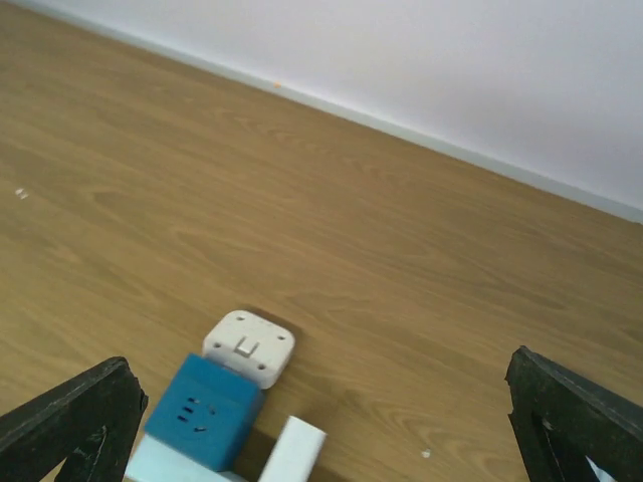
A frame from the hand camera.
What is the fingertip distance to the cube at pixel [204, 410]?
approx 8.1in
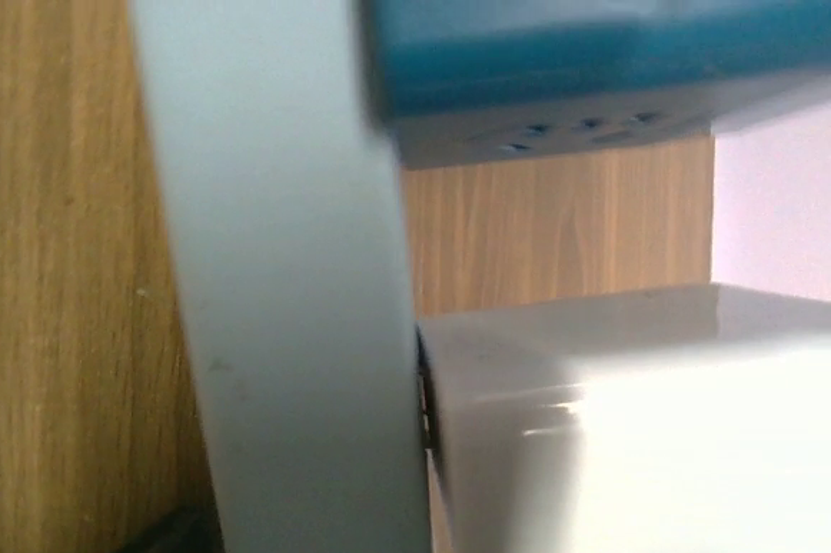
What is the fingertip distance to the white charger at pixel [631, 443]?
approx 2.0in
